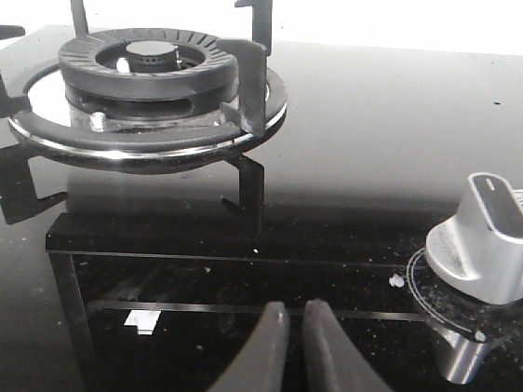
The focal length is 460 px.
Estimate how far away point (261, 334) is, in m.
0.09
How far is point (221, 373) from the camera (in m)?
0.14
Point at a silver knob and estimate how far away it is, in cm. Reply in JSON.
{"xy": [480, 251], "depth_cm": 16.0}
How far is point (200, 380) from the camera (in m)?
0.14
